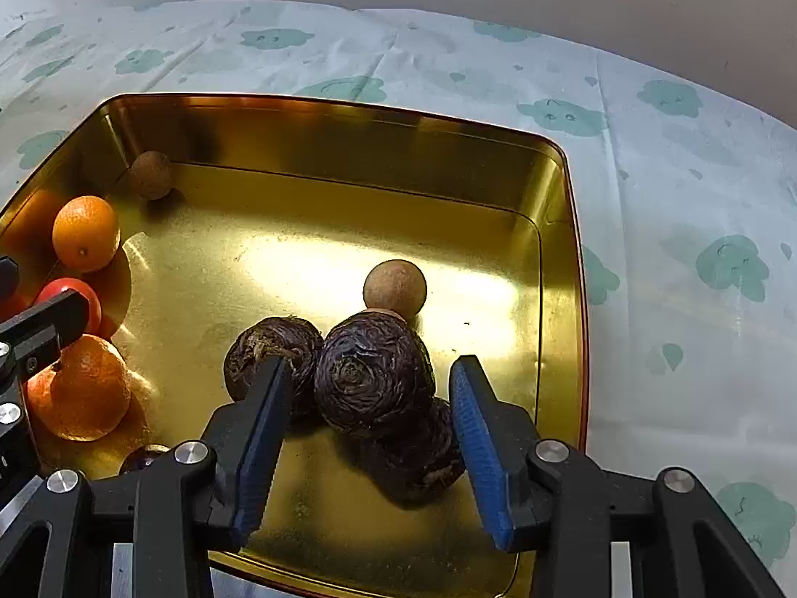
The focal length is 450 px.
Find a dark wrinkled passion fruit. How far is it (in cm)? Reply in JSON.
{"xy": [373, 370], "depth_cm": 12.3}
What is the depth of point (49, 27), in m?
0.465
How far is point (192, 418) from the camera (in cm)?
15.3
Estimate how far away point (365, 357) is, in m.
0.125
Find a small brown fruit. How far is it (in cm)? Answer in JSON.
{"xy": [398, 288], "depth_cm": 16.5}
